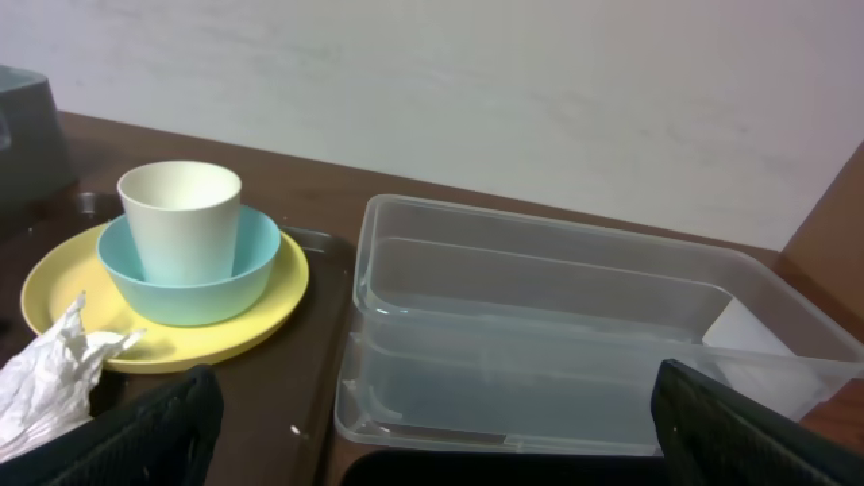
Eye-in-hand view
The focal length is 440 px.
From the camera's view, does the yellow plate located at (172, 348) sit left or right of the gripper? Return JSON. Answer: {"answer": "left"}
So in this frame, is the gripper off to the left or the right of the cup? Return JSON. Answer: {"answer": "right"}
State which side of the image the light blue bowl located at (203, 304) should be moved toward to align with the gripper. Return JSON. Answer: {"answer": "right"}
Judging by the image, which way, down or up, should the yellow plate located at (172, 348) go to reach the cup? Return JSON. Answer: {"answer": "up"}
